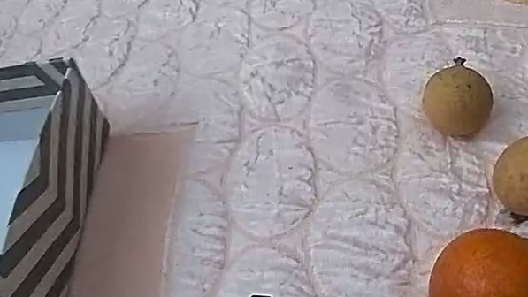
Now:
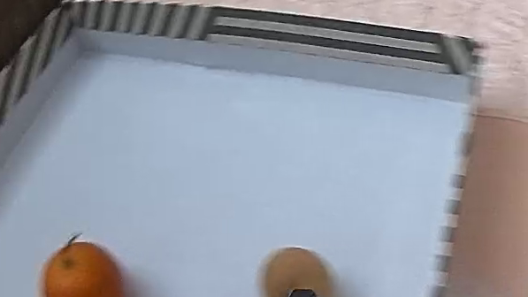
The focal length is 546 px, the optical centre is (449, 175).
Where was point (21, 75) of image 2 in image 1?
out of view
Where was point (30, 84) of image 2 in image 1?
out of view
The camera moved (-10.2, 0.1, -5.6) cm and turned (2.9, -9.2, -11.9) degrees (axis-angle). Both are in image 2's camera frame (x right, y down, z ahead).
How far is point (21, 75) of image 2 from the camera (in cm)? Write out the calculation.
In image 1: out of view, so can't triangulate
Depth: about 20.3 cm
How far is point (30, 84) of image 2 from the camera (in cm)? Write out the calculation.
In image 1: out of view, so can't triangulate
Depth: about 21.1 cm
